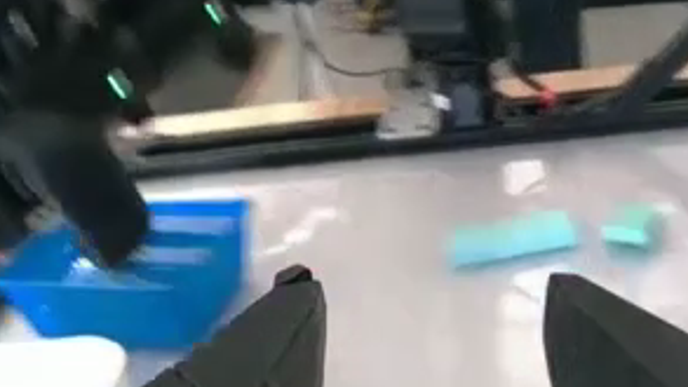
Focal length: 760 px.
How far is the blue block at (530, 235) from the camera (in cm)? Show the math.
Physical size ≈ 9.2 cm
Endpoints: (450, 250), (575, 227)
Size in the image = sqrt((575 - 450)^2 + (250 - 227)^2) = 127 px
Depth = focal length * physical size / size in the image = 760 * 9.2 / 127 = 55.1 cm
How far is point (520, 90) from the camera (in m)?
0.75
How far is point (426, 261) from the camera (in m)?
0.55
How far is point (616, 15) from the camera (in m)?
1.01
